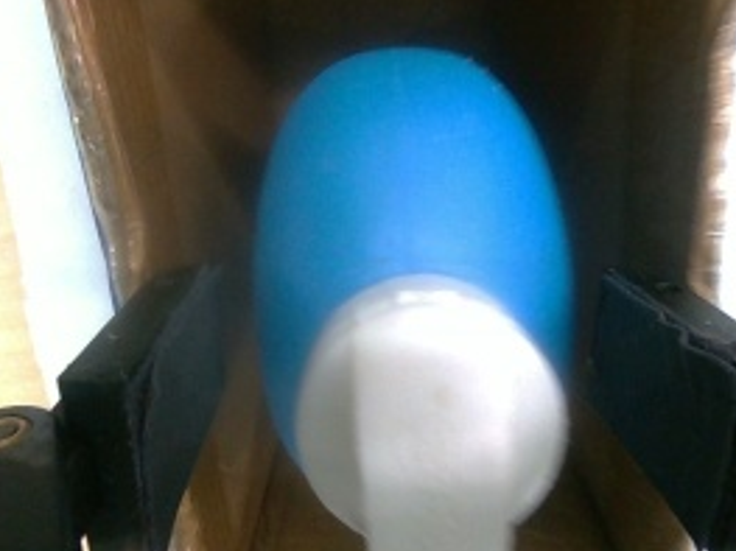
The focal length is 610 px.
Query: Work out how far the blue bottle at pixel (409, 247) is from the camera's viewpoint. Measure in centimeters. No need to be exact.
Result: 8 cm.
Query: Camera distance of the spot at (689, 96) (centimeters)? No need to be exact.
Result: I'd estimate 10 cm.
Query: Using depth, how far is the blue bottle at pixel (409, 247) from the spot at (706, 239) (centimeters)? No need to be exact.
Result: I get 5 cm.
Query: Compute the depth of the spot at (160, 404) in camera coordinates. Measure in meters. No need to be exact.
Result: The camera is 0.07 m from the spot at (160, 404).
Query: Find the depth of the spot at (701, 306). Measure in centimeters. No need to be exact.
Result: The depth is 8 cm.
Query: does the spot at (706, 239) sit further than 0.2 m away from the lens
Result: no
